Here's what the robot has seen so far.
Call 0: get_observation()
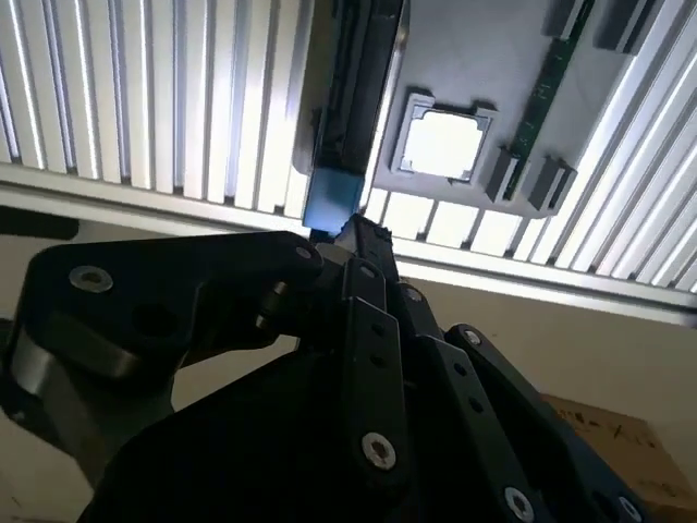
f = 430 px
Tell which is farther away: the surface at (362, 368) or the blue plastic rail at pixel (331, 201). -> the blue plastic rail at pixel (331, 201)
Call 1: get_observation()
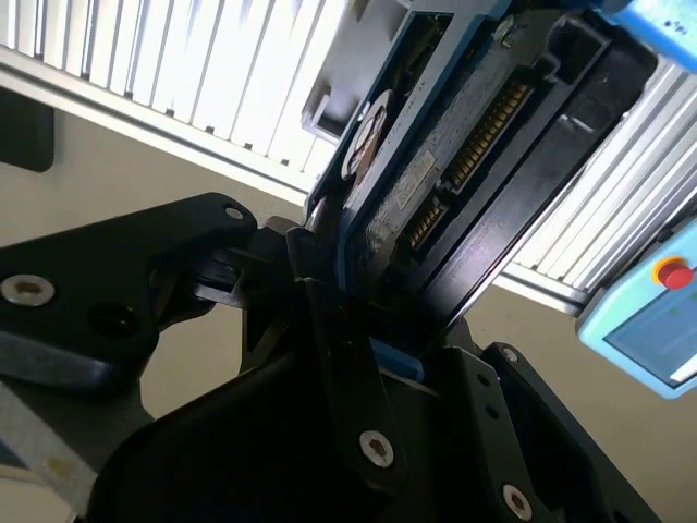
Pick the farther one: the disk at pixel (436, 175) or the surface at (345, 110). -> the surface at (345, 110)
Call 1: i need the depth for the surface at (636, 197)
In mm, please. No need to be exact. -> 462 mm
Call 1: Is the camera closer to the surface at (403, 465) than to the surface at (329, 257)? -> yes
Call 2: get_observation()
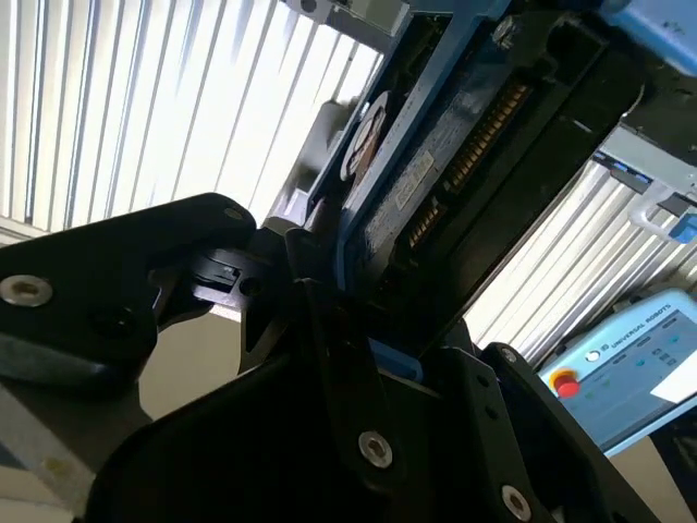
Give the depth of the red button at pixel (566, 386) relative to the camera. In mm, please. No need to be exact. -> 533 mm
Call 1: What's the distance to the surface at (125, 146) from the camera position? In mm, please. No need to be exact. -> 1238 mm
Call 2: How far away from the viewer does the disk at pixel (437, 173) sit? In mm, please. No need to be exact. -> 100 mm
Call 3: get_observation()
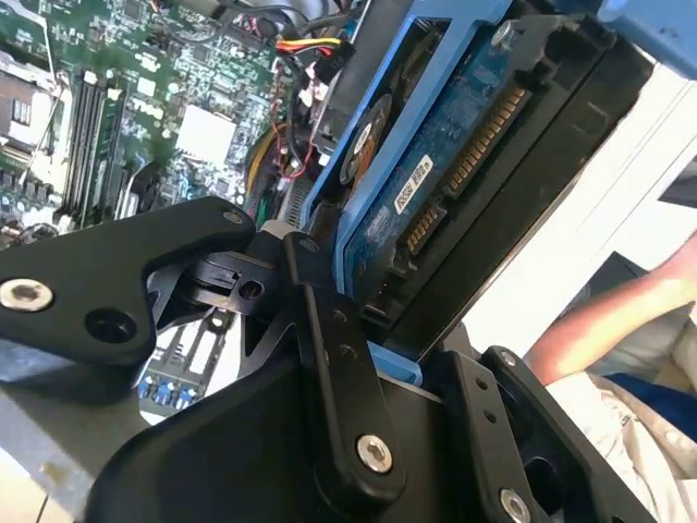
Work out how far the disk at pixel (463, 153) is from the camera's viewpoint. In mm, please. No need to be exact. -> 92 mm
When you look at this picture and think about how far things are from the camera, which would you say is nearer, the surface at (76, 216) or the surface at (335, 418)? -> the surface at (335, 418)
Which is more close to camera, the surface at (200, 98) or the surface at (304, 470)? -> the surface at (304, 470)
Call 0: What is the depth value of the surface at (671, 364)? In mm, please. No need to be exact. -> 1398 mm
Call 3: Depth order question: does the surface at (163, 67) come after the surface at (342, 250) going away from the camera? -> yes
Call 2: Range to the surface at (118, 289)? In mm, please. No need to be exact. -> 74 mm
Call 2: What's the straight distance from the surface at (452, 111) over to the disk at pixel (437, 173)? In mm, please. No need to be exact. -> 17 mm
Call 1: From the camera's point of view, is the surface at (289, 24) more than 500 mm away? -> no
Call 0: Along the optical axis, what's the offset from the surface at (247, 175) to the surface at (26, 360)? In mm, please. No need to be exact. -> -263 mm
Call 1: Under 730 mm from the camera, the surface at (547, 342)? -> no
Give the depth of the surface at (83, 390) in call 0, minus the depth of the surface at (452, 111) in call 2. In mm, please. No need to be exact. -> -39 mm
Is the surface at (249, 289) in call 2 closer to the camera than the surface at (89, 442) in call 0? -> no
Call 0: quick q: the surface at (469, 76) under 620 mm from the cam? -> yes
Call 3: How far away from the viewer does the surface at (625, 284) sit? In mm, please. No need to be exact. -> 687 mm
